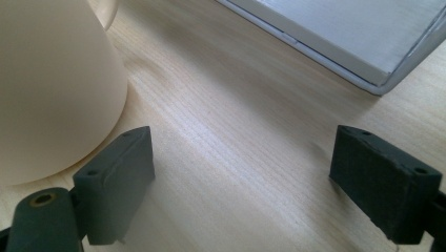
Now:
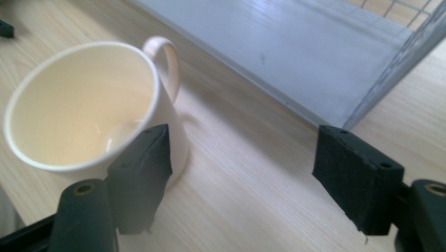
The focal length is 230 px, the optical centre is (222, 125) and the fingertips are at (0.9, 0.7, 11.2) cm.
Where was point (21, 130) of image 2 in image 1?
out of view
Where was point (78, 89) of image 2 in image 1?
out of view
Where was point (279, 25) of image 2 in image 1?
out of view
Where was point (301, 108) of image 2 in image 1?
[319, 44]
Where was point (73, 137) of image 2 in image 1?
out of view
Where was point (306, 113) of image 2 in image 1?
[327, 53]
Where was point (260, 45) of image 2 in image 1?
out of view
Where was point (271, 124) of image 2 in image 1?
[270, 71]
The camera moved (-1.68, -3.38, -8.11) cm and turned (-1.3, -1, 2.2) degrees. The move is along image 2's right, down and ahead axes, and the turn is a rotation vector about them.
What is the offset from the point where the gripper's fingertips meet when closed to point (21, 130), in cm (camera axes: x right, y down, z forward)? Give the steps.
Match in image 1: out of view, so can't triangulate
Depth ≈ 12.4 cm
Right of the camera ≈ -11.0 cm
Down from the camera ≈ 0.3 cm
Offset = (right, down, depth) − fingertips = (-11.0, 0.3, 12.4) − (0.9, 0.7, 11.2) = (-11.9, -0.4, 1.2) cm
Between the fingers? no
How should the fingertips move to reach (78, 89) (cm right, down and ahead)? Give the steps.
Match in image 1: out of view, so can't triangulate
Depth ≈ 15.8 cm
Right of the camera = (x − centre x) × depth / focal length = (78 − 222) × 15.8 / 230 = -9.9 cm
Down from the camera = (y − centre y) × depth / focal length = (89 − 125) × 15.8 / 230 = -2.5 cm
Offset = (right, down, depth) − fingertips = (-9.9, -2.5, 15.8) − (0.9, 0.7, 11.2) = (-10.8, -3.2, 4.6) cm
Between the fingers? no
